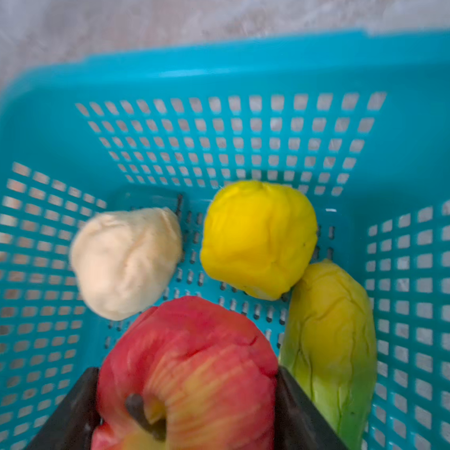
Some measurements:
toward the red apple at pixel (189, 366), the camera-relative depth direction for the green-yellow oblong fruit at pixel (332, 337): closer
The yellow lemon at pixel (258, 238) sits, compared with the green-yellow oblong fruit at pixel (332, 337), to the left in the photo.
Since the yellow lemon at pixel (258, 238) won't move, the red apple at pixel (189, 366) must go to the right in the image to meet it.
In camera directions, the pale cream fruit at pixel (125, 258) must be moved to the red apple at pixel (189, 366) by 4.1 cm to the right, 1.4 cm down and 10.1 cm back.
